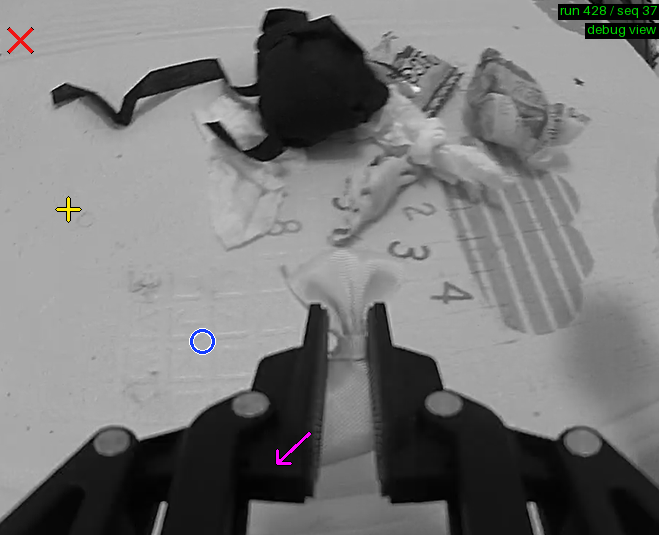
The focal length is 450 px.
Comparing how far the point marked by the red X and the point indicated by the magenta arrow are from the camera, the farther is the point marked by the red X.
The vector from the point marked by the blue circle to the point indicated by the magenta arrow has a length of 18 centimetres.
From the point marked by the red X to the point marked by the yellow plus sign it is 29 centimetres.
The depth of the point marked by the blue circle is 24 centimetres.
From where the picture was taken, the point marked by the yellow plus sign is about 27 centimetres away.
